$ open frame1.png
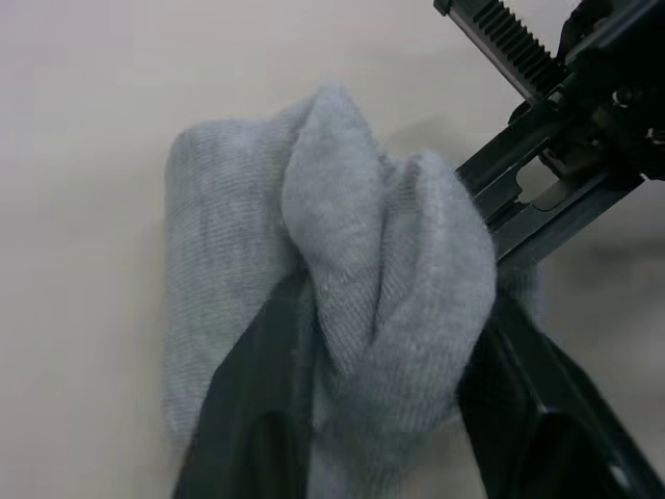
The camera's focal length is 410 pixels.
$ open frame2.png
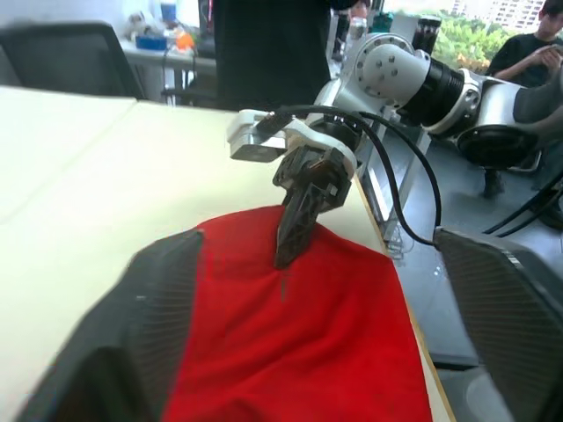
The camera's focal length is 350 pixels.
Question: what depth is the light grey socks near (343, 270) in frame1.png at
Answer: 3.0 in or so.

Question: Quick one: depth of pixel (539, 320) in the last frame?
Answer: Maybe 2.5 in.

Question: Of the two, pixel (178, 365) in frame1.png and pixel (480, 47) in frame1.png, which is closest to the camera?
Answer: Pixel (178, 365) in frame1.png is closer.

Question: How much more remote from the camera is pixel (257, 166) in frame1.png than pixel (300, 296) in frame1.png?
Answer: Approximately 1.1 in.

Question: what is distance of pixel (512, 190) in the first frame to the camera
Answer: 4.2 in.

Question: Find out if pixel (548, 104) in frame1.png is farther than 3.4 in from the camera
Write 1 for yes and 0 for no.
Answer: 1

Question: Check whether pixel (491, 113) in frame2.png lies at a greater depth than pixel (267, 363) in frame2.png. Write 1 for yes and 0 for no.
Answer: 1

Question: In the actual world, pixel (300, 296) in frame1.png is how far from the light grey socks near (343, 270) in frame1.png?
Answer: roughly 0.4 in

